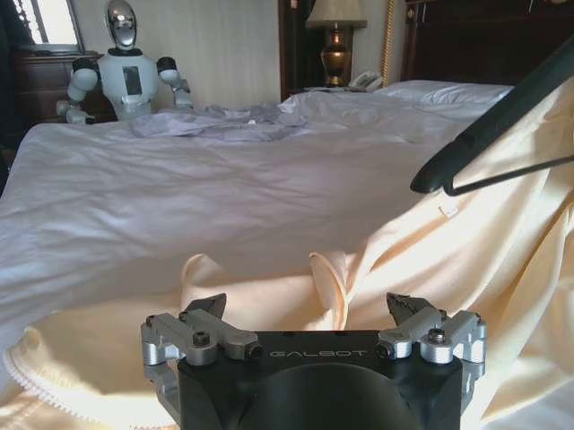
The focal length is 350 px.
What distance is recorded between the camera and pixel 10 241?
1.737 feet

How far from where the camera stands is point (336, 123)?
1379 millimetres

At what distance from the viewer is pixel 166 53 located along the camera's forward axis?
317.9cm

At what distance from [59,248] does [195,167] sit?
0.395m

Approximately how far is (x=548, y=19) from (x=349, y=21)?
116.9cm

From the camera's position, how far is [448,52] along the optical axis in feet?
6.577

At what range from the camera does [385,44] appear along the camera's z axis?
2.442 m

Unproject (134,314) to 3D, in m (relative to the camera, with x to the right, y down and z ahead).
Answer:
(-0.123, 0.076, 0.280)

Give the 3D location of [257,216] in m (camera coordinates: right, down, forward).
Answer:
(-0.054, -0.006, 0.613)

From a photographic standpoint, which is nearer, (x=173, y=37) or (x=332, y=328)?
(x=332, y=328)

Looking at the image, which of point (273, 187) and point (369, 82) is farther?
point (369, 82)

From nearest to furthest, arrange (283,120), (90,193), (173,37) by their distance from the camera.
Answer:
(90,193) < (283,120) < (173,37)

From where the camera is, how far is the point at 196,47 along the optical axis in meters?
3.284

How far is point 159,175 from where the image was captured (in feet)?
2.665

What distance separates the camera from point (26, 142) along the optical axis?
115.0cm

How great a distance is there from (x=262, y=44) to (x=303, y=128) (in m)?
2.748

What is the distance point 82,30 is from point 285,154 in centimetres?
284.6

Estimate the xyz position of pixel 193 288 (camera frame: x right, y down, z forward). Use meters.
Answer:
(-0.090, 0.064, 0.330)

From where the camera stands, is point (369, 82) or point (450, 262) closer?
point (450, 262)

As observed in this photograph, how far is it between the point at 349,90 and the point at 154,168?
185.4cm

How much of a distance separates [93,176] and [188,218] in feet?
1.208

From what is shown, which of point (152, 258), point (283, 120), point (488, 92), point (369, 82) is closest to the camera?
point (152, 258)

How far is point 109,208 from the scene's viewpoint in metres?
0.627
